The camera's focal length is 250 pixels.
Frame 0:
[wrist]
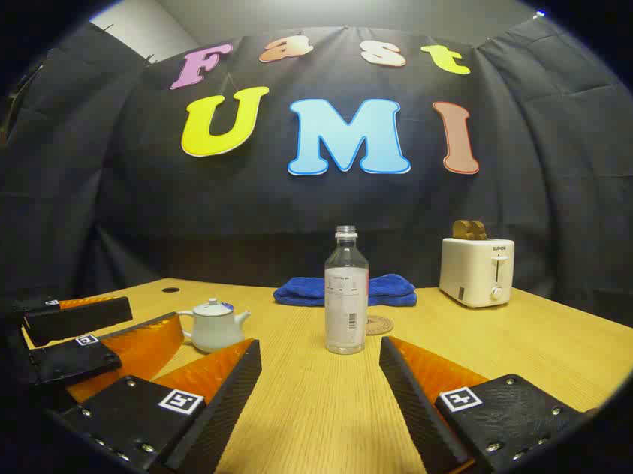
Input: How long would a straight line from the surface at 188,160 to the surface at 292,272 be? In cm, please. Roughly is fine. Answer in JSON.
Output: {"result_cm": 54}
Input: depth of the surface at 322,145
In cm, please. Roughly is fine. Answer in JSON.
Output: {"result_cm": 64}
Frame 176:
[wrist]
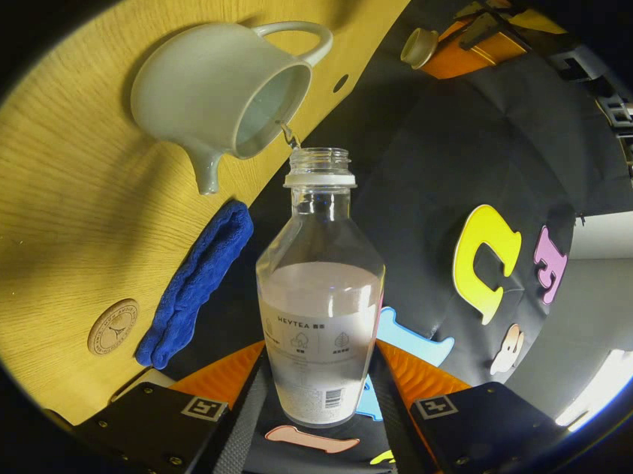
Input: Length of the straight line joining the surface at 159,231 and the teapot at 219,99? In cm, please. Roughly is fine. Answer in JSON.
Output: {"result_cm": 19}
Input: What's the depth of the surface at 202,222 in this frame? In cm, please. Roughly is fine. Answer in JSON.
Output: {"result_cm": 30}
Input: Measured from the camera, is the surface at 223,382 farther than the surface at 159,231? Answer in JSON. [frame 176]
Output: {"result": false}
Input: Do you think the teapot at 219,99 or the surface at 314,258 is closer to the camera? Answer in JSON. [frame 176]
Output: {"result": "teapot at 219,99"}
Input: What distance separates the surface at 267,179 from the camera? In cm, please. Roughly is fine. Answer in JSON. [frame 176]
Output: {"result_cm": 47}
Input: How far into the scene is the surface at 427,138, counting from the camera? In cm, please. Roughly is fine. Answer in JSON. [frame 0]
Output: {"result_cm": 63}
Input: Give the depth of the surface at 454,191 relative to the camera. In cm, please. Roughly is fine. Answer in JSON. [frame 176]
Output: {"result_cm": 52}
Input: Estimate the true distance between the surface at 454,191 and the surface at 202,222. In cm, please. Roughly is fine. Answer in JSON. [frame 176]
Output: {"result_cm": 56}
